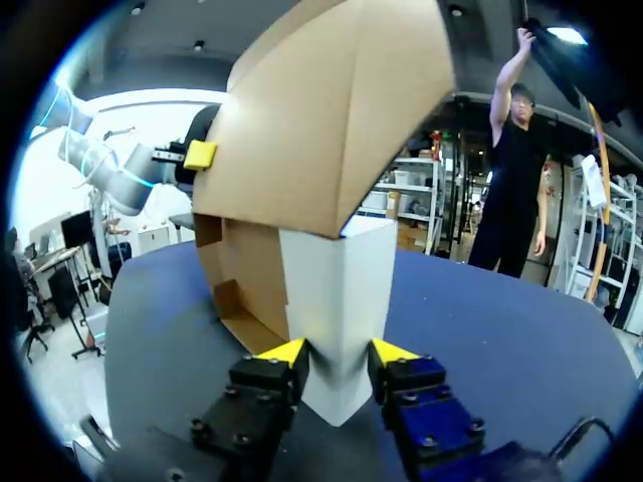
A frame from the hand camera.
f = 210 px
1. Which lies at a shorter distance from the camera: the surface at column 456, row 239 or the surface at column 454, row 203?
The surface at column 454, row 203 is closer to the camera.
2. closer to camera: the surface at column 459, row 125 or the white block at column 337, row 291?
It's the white block at column 337, row 291.
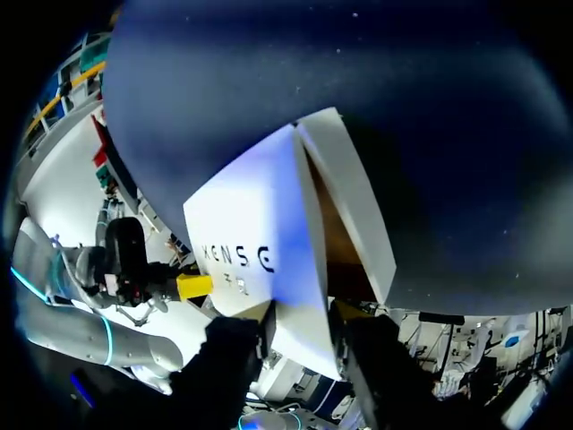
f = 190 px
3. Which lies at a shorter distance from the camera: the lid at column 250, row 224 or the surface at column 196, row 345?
The lid at column 250, row 224 is closer to the camera.
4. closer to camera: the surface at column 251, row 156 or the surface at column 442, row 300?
It's the surface at column 251, row 156.
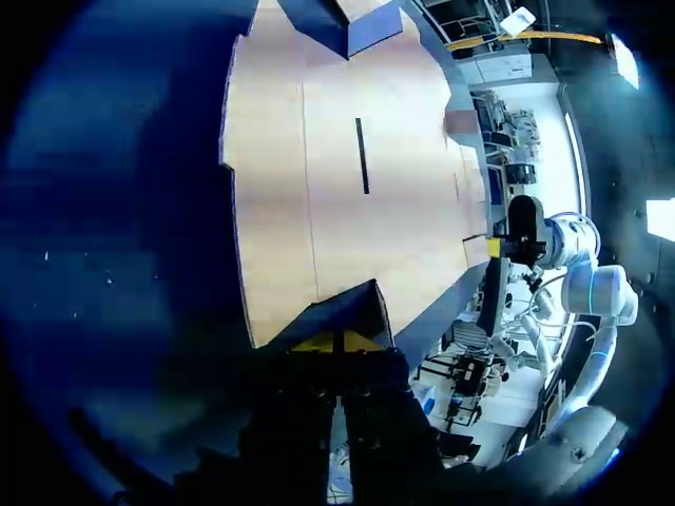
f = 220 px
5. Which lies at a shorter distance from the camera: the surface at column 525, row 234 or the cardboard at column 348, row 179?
The cardboard at column 348, row 179 is closer to the camera.
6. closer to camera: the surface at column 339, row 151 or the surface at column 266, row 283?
It's the surface at column 266, row 283.
